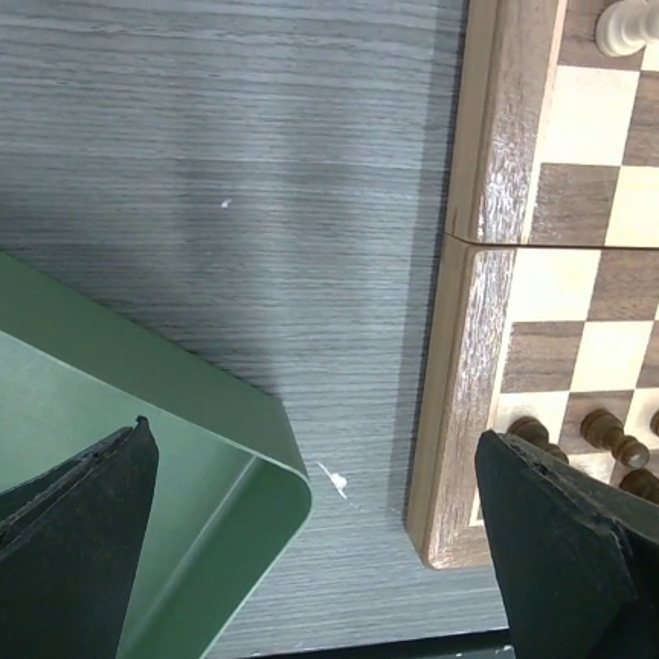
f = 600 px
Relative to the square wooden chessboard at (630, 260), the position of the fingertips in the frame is lower.
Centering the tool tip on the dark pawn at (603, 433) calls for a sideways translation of 0.11 metres right.
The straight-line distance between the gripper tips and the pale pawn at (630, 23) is 0.16 metres.
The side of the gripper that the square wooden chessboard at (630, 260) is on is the right.
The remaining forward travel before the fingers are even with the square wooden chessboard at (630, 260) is 0.09 metres.
